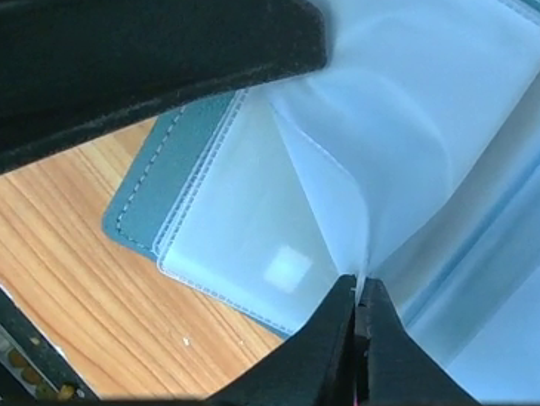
The 3D distance between the spot at pixel (x=370, y=28) and the spot at pixel (x=173, y=202) comes to 6 centimetres.
The picture puts the spot at pixel (x=432, y=209) at a depth of 14 centimetres.
Comparing the spot at pixel (x=130, y=172) and the spot at pixel (x=480, y=89), the smaller distance from the camera belongs to the spot at pixel (x=480, y=89).
The spot at pixel (x=173, y=202) sits 16 centimetres from the camera.
